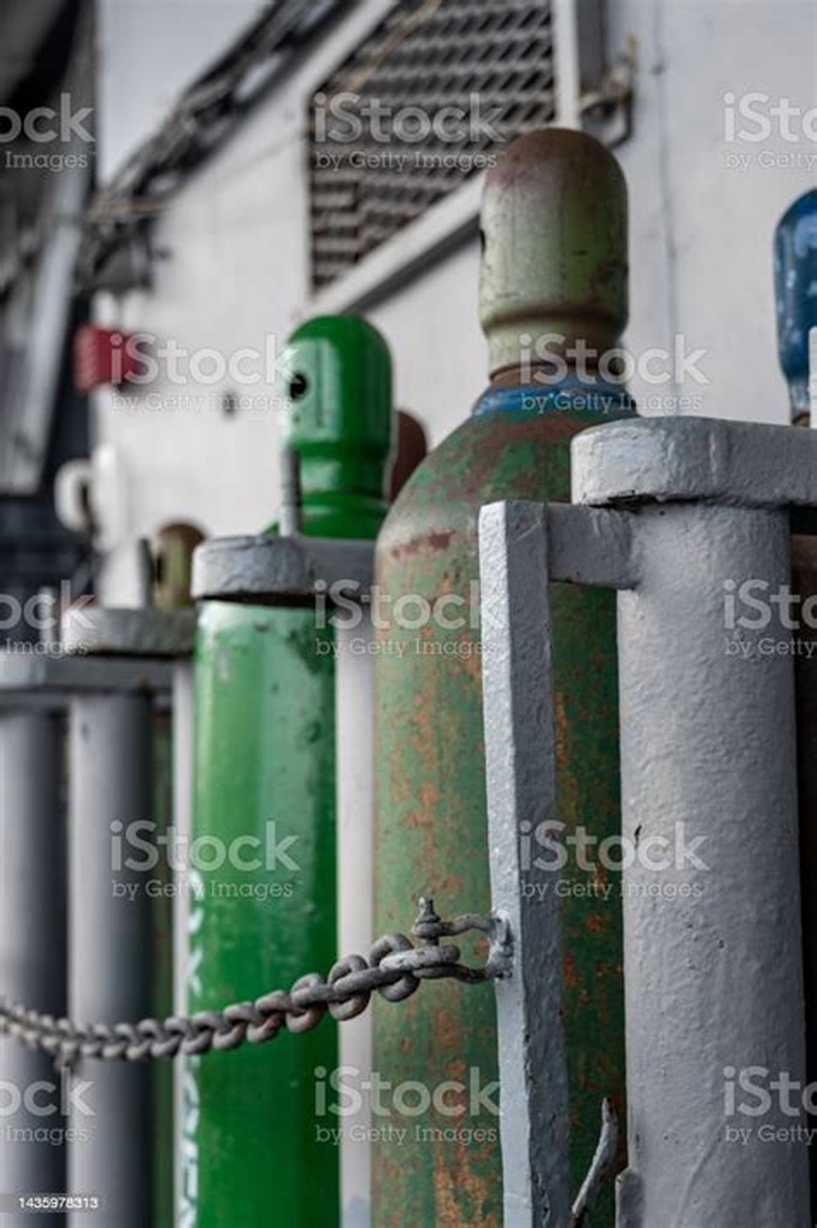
> what's the real distance the metal pipe at 712,877 to the green valve cap at 554,247
[m]
Best guess: 0.68 m.
> Okay, and how long is the green valve cap at 554,247 in m?
I'd put the green valve cap at 554,247 at 0.22 m.
> Width of the metal pipe at 712,877 greater than 0.07 m? (Y/N)
Y
> When you look at this picture and think about how far things are from the camera, which would you say is nearer, the metal pipe at 712,877 or the green valve cap at 554,247?
The metal pipe is nearer the lens.
